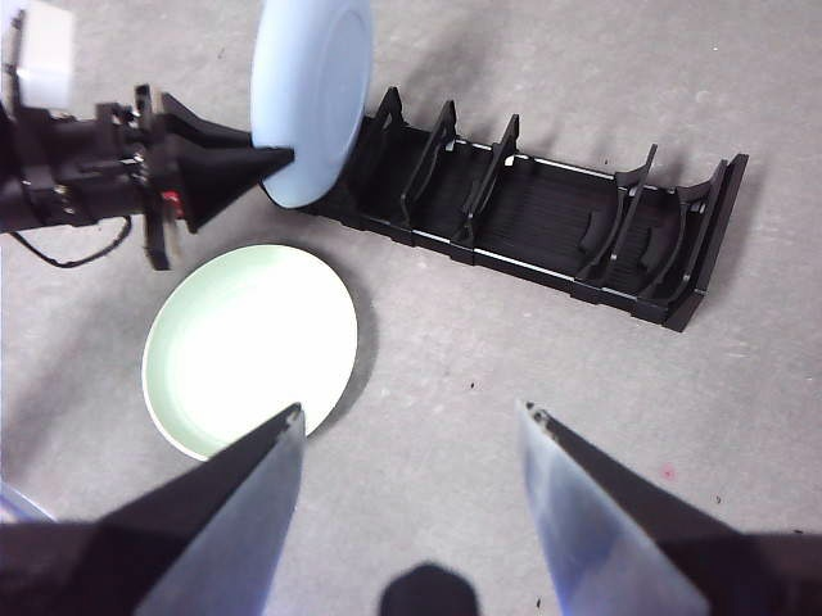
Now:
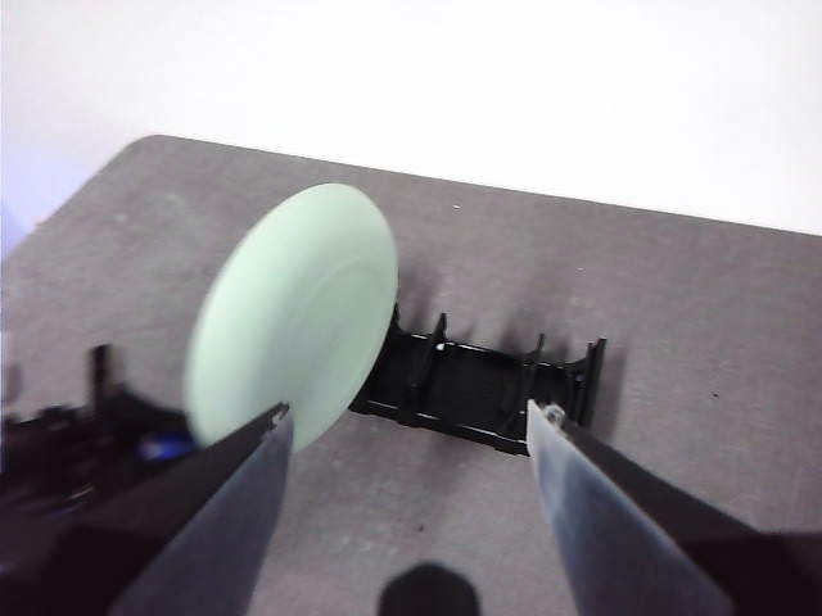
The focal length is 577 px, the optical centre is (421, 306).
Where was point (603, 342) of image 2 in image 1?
[743, 159]
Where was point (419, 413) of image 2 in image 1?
[477, 249]
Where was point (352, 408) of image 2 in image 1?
[394, 239]
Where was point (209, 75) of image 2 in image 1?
out of view
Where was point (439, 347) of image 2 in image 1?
[508, 161]
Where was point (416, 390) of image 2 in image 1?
[475, 219]
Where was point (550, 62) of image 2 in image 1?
out of view
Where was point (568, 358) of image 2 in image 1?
[683, 179]
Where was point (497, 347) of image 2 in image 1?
[587, 162]
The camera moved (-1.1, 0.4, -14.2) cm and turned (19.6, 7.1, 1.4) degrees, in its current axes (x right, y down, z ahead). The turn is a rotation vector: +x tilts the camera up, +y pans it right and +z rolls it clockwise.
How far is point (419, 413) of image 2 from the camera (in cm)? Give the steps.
Match in image 1: (477, 249)
Lens distortion: small
With the camera's turn undone = (477, 249) rotated by (-19.6, -7.1, -1.4) degrees = (406, 449)
Shift in y = 449 − 413 = 36 px
Pixels from centre = 449 − 306 = 143 px
Depth = (focal length × move down − pixels from centre × move ahead) ÷ shift = (577 × 0.4 − 143 × (-14.2)) ÷ 36 = (230.8 − (-2030.6)) ÷ 36 = 2261.4 ÷ 36 = 62.8 cm
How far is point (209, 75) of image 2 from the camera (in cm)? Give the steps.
Match in image 1: out of view, so can't triangulate
Depth by eye ≈ 94.5 cm
